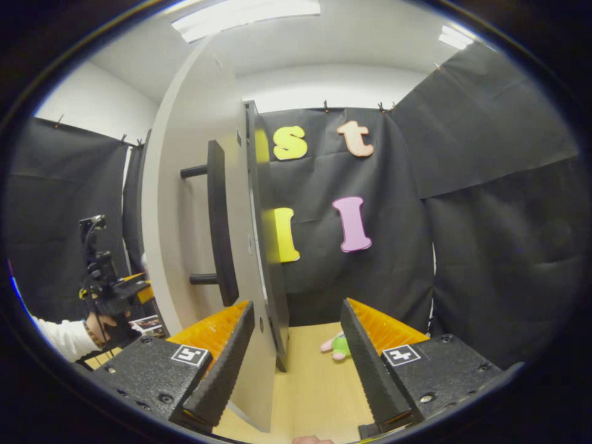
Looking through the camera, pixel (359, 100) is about 1.123 m away.
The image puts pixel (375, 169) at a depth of 1.037 m.
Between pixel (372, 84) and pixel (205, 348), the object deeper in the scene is pixel (372, 84).
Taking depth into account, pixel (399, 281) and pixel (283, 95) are 1.645 m apart.
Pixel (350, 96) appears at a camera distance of 1.135 m.
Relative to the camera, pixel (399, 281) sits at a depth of 0.992 m.
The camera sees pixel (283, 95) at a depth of 1.210 m.
